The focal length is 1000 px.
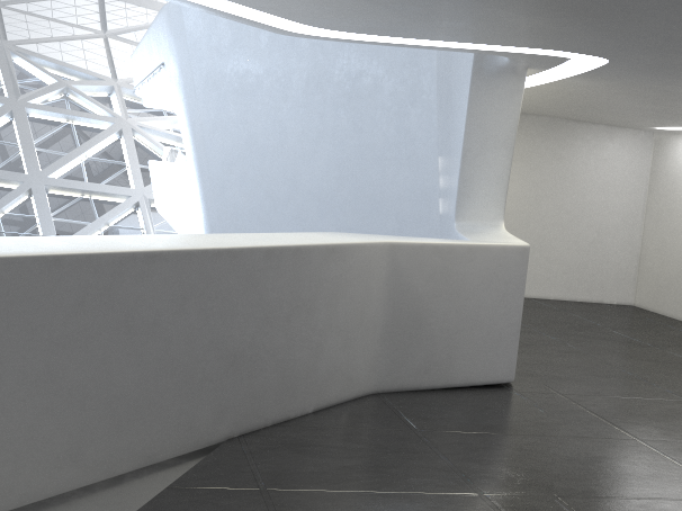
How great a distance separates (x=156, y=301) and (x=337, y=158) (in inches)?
437

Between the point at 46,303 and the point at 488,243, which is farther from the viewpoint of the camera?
the point at 488,243

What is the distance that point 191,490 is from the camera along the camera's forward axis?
288 inches

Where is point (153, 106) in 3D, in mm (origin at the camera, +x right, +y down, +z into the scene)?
(-7256, -5784, 38652)

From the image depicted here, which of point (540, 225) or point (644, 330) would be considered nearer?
point (644, 330)

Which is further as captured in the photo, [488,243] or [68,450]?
[488,243]

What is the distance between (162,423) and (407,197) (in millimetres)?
9658

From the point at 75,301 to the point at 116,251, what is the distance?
1.62 feet

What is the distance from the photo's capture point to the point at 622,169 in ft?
70.5

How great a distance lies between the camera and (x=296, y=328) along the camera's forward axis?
30.8 feet

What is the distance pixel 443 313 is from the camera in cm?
1136

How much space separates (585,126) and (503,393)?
36.0ft

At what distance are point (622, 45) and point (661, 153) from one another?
12.5 m

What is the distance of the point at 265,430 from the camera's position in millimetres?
9059

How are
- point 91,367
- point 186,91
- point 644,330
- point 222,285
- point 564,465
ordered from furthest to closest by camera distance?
point 186,91 > point 644,330 > point 564,465 > point 222,285 > point 91,367

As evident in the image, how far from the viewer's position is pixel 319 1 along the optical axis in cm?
825

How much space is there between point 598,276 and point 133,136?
33528 mm

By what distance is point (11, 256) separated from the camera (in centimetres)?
633

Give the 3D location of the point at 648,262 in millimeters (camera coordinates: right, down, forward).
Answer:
(6659, 157, 21459)

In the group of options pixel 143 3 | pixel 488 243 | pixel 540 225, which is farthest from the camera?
pixel 143 3

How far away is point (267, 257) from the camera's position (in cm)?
879

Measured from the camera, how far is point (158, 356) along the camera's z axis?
7696 mm

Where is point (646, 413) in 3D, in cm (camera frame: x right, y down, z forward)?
(348, 180, 1136)
